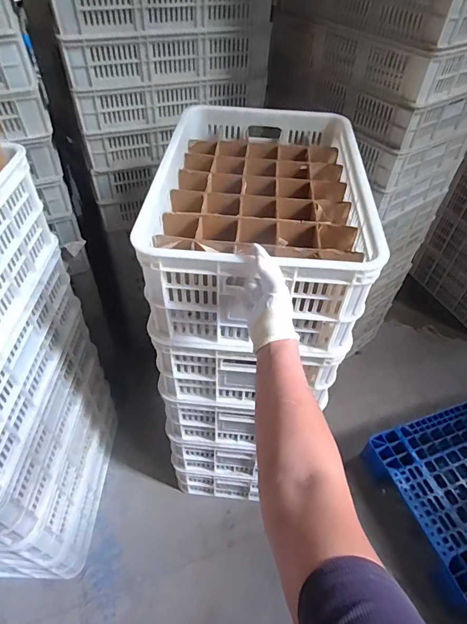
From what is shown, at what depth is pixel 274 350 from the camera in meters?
0.515

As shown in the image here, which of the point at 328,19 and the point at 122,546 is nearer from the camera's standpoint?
the point at 328,19

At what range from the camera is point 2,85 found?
95.7 cm

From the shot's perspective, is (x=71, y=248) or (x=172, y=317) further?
(x=71, y=248)

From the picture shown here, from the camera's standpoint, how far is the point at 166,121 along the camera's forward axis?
1.216 metres

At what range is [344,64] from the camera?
1.121m

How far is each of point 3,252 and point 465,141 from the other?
1.382 metres

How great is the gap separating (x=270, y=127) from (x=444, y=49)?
436 mm

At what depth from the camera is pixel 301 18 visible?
3.857 ft

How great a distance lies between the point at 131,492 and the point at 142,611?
0.362m

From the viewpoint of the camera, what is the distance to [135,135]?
4.039 ft

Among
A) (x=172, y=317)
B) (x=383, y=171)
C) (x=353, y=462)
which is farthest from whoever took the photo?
(x=353, y=462)

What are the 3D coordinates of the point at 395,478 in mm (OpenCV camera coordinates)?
(591, 604, 1429)

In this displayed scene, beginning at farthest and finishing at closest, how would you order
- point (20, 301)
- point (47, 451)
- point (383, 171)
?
point (383, 171)
point (47, 451)
point (20, 301)

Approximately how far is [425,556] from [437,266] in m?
1.467

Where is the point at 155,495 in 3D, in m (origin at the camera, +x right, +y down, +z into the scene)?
(-0.285, 0.674, 1.439)

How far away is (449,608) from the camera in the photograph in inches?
50.35

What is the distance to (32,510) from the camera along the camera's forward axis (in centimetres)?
97.4

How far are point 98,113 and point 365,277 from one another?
948 millimetres

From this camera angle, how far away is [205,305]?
2.386 feet

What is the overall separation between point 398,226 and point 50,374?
1202 mm

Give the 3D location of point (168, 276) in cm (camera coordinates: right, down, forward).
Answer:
(-11.2, -6.2, 68.3)

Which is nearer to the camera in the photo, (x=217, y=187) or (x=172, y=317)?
(x=172, y=317)
